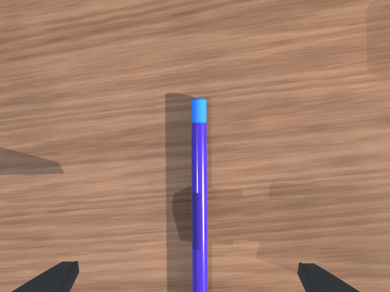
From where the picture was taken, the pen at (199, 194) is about 17 cm away.
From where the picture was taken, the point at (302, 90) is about 17 cm away.
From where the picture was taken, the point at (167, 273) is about 18 cm away.
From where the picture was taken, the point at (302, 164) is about 17 cm away.
